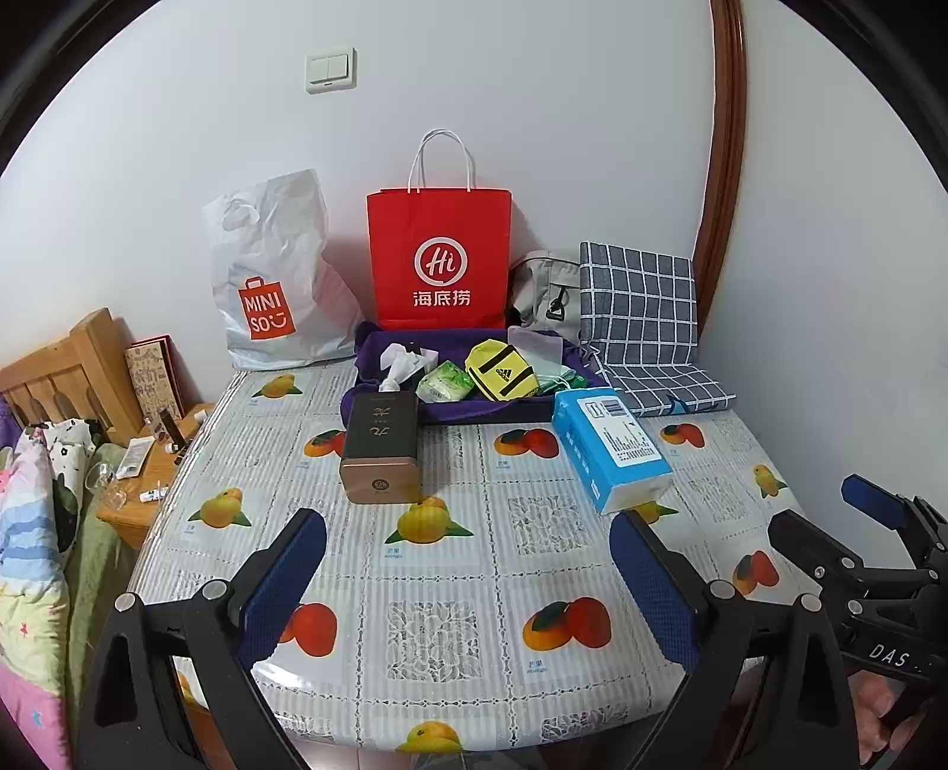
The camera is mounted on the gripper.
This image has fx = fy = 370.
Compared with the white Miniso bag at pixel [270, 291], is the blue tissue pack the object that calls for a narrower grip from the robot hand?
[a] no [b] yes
[b] yes
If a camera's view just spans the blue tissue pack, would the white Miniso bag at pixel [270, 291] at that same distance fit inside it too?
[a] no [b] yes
[a] no
